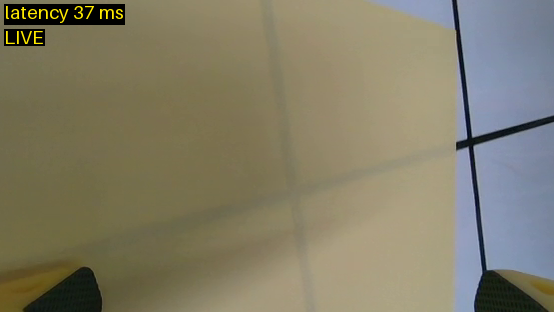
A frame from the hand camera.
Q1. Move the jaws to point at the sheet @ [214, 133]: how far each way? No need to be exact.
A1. Left by 21 millimetres / up by 24 millimetres

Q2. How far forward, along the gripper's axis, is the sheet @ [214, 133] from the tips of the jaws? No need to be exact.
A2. 35 millimetres

